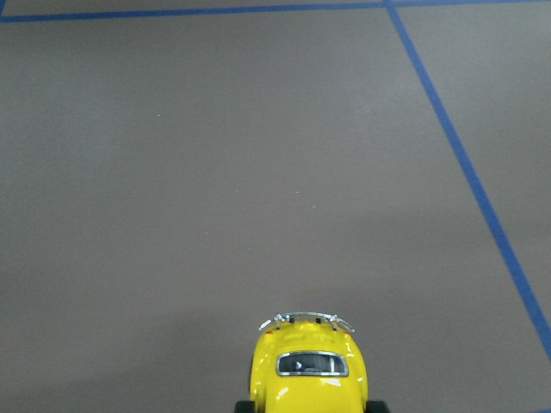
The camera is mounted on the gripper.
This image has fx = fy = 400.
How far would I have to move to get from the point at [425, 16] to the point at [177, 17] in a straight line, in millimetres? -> 254 millimetres
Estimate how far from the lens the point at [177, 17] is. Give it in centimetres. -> 39.0 centimetres
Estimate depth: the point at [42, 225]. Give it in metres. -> 0.269 metres
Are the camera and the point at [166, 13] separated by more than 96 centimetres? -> nope
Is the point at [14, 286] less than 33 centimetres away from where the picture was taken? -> yep
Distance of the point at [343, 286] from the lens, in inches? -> 10.2 inches
